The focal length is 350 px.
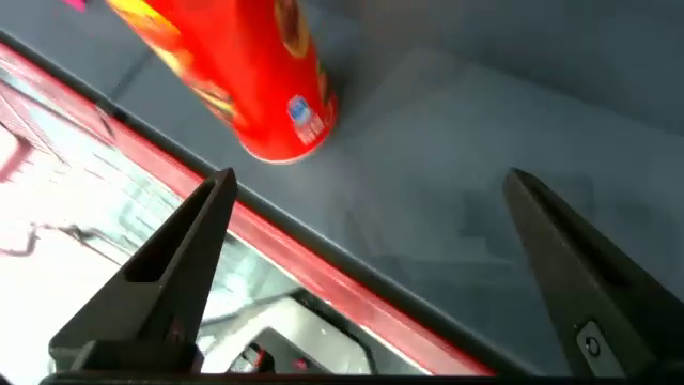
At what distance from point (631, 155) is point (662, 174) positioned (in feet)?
0.051

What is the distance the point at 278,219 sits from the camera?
21.0cm

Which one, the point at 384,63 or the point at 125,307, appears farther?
the point at 384,63

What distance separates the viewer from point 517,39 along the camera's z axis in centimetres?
21.3

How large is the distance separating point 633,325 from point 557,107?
6.31 inches

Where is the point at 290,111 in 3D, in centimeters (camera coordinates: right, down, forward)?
(-2.6, -4.1, 17.9)

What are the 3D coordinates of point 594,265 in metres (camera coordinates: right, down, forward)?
(0.062, 0.018, 0.085)

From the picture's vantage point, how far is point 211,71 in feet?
0.463

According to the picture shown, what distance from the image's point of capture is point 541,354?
6.21 inches

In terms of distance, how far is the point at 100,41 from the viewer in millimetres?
299

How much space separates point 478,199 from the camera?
186mm

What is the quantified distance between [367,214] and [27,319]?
168.9 cm

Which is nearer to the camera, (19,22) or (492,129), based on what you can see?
(492,129)

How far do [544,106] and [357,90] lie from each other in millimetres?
109

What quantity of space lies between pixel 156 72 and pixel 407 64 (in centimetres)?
19.5

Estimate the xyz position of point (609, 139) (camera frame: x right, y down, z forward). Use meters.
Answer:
(0.142, -0.028, 0.183)

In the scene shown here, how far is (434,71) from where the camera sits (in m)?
0.217

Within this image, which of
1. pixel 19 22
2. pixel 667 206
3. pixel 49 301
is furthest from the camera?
pixel 49 301

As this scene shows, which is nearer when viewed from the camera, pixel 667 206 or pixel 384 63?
pixel 667 206

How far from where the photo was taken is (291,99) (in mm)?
173

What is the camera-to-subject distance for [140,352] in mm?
66

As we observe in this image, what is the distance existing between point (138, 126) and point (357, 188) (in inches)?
7.14

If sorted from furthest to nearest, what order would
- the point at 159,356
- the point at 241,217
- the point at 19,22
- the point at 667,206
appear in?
the point at 19,22 → the point at 241,217 → the point at 667,206 → the point at 159,356
